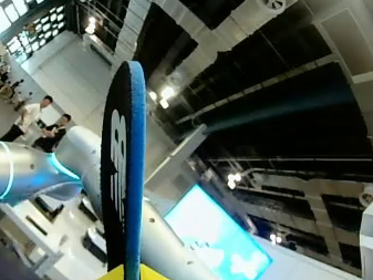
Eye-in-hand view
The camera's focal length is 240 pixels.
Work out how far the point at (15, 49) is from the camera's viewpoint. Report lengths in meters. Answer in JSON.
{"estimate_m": 6.81}
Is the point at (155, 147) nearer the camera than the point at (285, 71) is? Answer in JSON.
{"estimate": false}
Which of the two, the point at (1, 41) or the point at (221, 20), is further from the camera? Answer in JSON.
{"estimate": "point at (1, 41)"}
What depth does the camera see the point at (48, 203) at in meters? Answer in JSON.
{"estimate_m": 3.15}
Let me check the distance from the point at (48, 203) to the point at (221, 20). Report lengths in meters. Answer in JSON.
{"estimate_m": 5.23}
